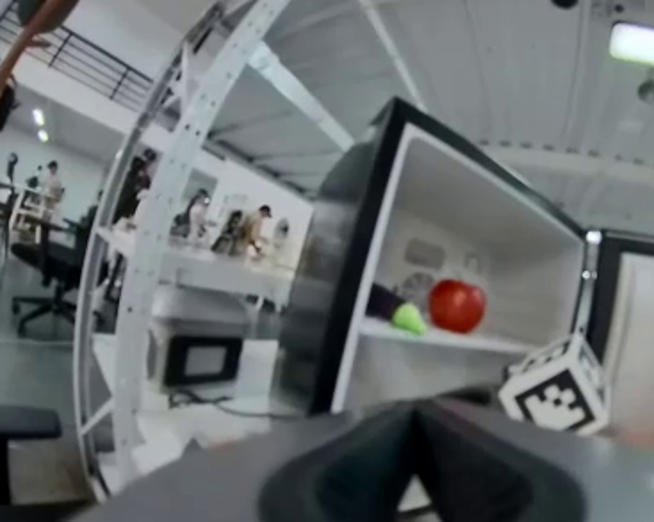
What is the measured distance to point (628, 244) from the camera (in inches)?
9.65

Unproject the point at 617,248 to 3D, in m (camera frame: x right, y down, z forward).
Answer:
(0.437, -0.023, 0.256)

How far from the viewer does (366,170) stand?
240mm

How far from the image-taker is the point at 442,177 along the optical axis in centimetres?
29.7

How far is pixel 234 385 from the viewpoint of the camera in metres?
0.774

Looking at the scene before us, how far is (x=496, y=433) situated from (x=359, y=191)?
214 millimetres

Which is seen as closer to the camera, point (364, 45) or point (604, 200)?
point (364, 45)

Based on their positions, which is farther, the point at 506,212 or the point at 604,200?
the point at 604,200

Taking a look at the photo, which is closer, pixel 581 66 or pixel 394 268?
pixel 394 268

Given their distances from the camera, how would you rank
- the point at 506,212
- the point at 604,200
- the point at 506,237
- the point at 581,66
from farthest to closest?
the point at 604,200 > the point at 581,66 > the point at 506,237 > the point at 506,212

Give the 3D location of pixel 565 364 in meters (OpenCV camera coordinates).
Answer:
(0.169, 0.079, 0.137)

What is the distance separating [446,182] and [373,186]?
136 mm

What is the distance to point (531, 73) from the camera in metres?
1.359

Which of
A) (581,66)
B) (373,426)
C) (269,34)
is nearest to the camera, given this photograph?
(373,426)

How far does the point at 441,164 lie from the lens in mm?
271

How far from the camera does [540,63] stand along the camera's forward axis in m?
1.237

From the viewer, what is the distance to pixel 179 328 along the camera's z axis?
0.660 meters

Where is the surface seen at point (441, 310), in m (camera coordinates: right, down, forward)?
(0.141, 0.064, 0.313)

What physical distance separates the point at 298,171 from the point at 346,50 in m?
0.496

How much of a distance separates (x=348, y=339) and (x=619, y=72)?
2393mm

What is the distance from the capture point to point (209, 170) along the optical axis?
4852 millimetres

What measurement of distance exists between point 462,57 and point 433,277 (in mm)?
2060

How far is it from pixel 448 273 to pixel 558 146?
272.2 centimetres
